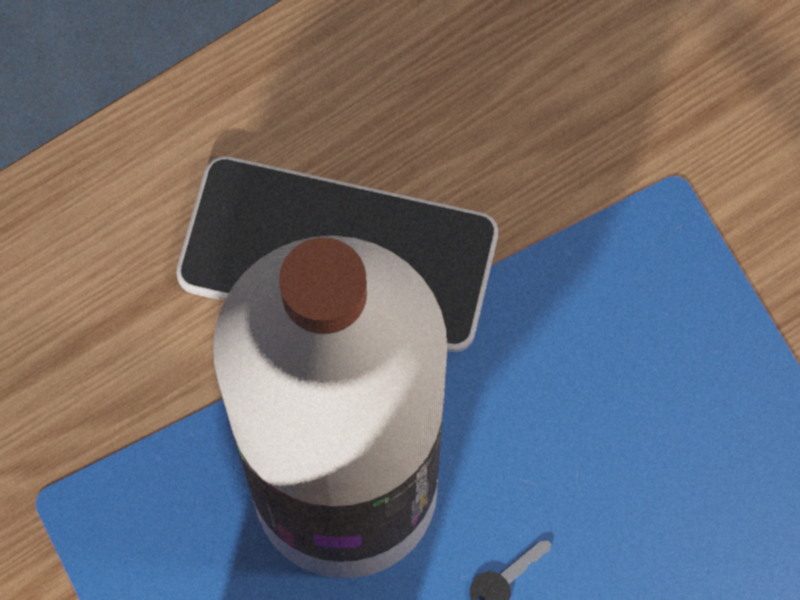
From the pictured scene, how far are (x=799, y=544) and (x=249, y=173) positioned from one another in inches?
12.75

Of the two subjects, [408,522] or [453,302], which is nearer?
[408,522]

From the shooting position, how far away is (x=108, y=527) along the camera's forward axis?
1022 mm

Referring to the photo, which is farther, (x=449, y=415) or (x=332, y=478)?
(x=449, y=415)

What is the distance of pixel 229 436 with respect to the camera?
1.04m

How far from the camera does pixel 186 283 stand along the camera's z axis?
105.2 centimetres

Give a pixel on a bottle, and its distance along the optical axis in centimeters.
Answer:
(335,401), 77.2 centimeters

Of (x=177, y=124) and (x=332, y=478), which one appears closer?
(x=332, y=478)

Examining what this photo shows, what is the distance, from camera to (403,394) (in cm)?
78.6

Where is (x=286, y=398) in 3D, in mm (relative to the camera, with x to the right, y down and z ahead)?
(-41, 36, 776)

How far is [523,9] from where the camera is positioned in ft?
3.64

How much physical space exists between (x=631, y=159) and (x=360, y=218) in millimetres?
141

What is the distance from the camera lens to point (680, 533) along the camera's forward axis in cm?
102.1

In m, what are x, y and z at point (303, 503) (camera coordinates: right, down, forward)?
(-0.039, 0.083, 0.872)

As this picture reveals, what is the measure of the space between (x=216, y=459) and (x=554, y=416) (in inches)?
6.48

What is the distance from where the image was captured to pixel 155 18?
202.8cm

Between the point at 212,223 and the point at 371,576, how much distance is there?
0.19m

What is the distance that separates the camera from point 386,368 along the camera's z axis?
0.77 meters
